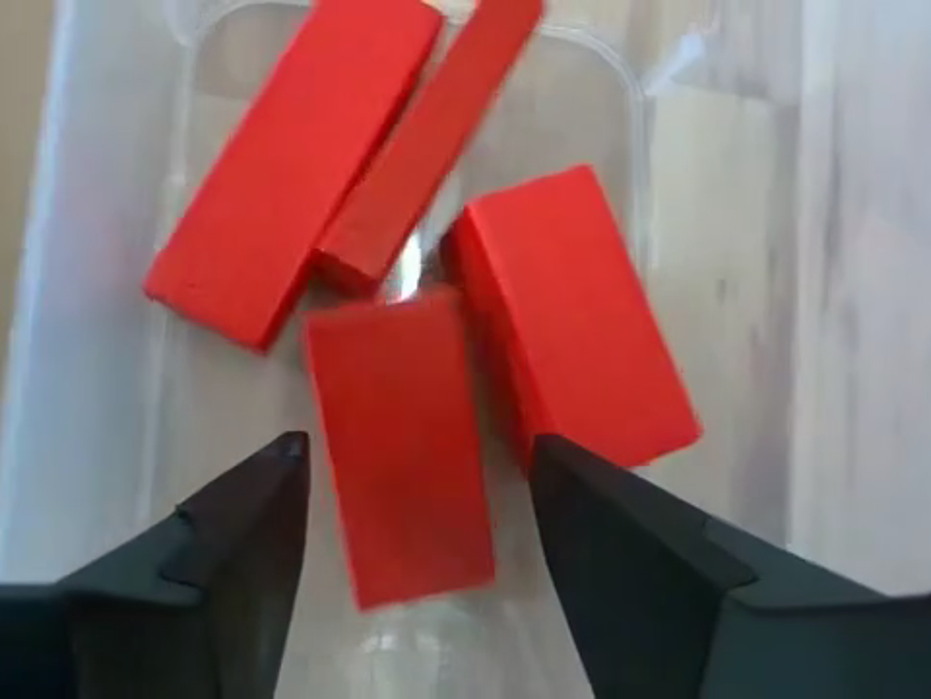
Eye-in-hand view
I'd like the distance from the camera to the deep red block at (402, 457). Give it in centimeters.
11.9 centimeters

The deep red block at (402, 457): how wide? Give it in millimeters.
29 millimeters

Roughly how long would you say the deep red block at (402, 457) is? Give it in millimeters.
57 millimeters

